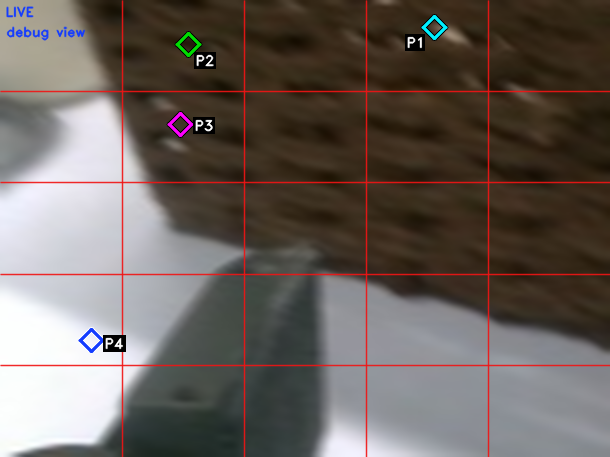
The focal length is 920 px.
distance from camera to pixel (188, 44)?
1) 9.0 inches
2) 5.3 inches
1)
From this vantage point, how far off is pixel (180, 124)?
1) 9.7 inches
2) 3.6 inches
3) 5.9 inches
1)
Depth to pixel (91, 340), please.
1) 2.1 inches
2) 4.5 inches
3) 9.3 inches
3)
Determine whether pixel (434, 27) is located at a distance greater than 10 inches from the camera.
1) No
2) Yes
1)
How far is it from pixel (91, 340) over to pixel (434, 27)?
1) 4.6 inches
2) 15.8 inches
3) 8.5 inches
1)
